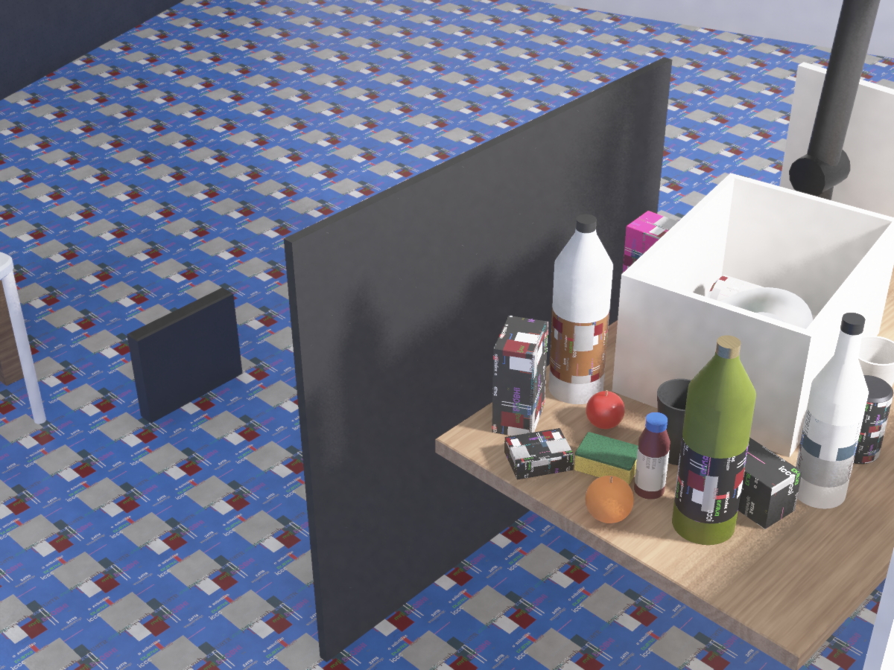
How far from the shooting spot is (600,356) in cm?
204.4

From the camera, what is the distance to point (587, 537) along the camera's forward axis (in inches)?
72.78

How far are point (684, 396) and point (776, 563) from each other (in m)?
0.297

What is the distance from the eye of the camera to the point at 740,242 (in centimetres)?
229.8

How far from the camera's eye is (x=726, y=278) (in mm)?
2219

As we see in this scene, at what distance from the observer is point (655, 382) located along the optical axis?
204.7cm

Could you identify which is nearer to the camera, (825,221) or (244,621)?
(825,221)

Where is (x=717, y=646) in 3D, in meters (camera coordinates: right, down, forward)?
(0.538, 0.621, 2.613)

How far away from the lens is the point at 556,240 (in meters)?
2.594

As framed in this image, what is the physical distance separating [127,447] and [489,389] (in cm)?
100.6

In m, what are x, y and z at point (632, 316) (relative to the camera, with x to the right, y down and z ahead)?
(0.285, -0.029, 2.011)

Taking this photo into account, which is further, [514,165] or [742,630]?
[514,165]

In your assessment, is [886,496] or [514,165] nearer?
[886,496]

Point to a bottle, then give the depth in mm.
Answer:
[579,316], 1986 mm

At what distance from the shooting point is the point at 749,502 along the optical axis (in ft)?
6.050

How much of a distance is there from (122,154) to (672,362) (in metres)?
2.901

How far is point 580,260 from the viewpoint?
1.948 meters

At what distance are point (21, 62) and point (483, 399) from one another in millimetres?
3003
